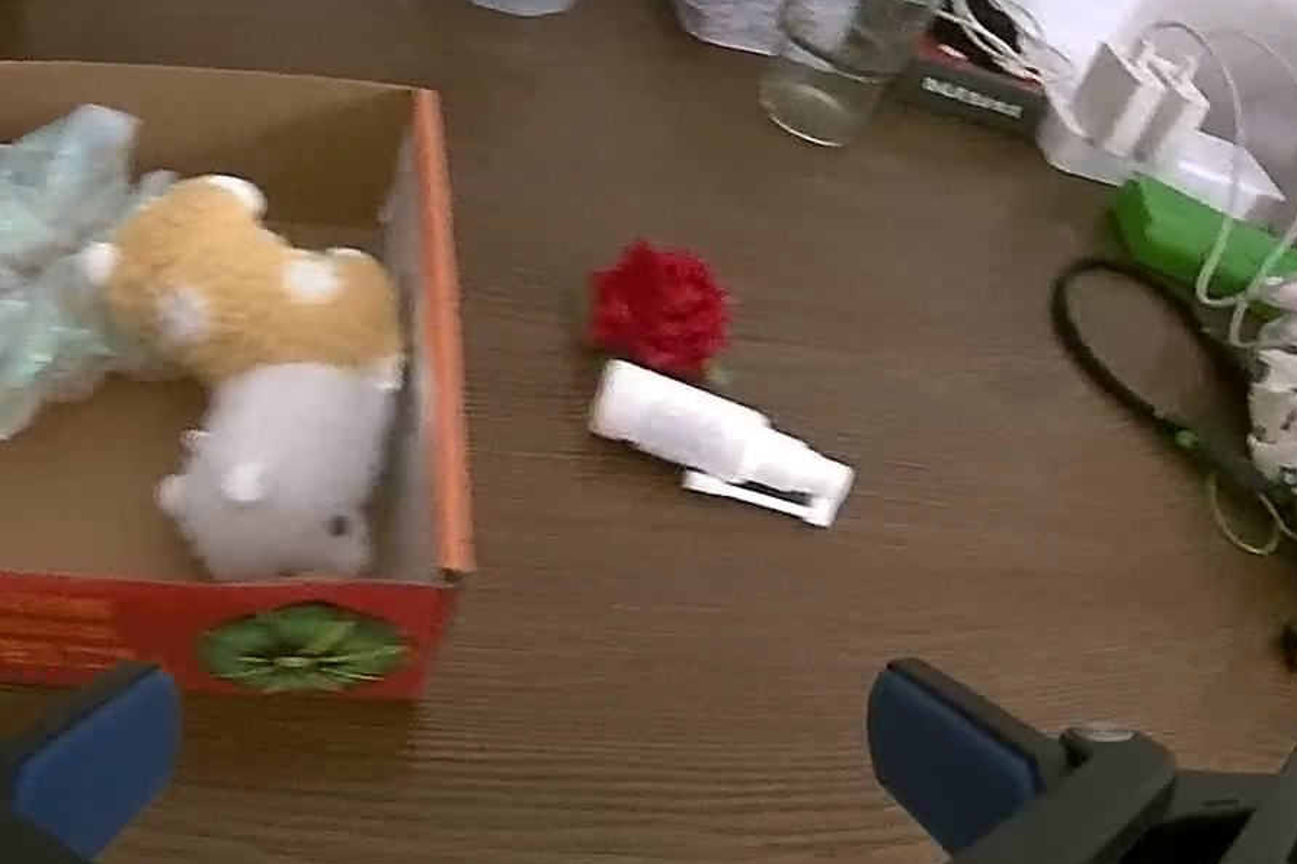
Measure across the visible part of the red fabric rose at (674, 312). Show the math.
True size ≈ 5.6 cm
Edges: (590, 290), (728, 326)
Size in the image = √((728 − 590)² + (326 − 290)²) = 143 px
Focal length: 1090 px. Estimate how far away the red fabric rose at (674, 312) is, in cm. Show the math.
Distance = focal length × true size / size in the image = 1090 × 5.6 / 143 = 42.7 cm
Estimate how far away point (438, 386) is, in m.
0.311
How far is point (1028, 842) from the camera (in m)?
0.074
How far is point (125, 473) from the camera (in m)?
0.352
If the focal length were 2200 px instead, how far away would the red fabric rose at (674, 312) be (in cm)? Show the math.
Distance = focal length × true size / size in the image = 2200 × 5.6 / 143 = 86.2 cm
